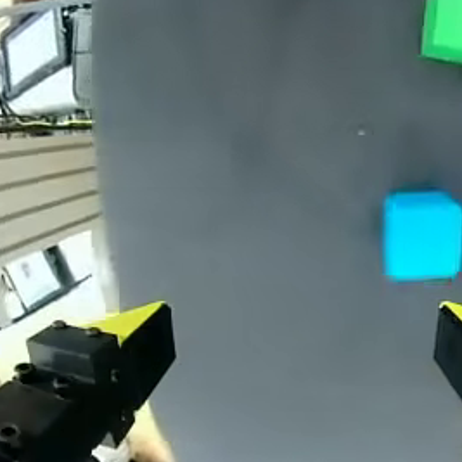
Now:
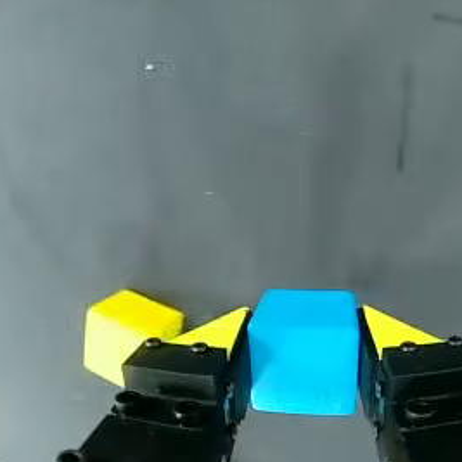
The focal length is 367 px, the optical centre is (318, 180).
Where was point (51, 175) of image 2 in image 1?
[413, 294]
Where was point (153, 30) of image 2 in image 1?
out of view
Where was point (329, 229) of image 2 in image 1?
out of view
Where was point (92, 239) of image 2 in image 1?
out of view
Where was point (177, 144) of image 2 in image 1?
out of view
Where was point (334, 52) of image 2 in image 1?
out of view
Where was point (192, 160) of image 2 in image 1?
out of view
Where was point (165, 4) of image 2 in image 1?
out of view
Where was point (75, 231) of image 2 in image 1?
hidden
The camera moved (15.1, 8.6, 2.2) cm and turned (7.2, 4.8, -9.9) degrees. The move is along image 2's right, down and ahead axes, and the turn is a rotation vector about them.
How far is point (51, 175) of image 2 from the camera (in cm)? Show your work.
Match in image 1: (413, 294)
Lens distortion: too large to triangulate
Depth: about 14.3 cm
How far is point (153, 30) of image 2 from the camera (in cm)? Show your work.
Match in image 1: out of view, so can't triangulate
Depth: about 14.1 cm
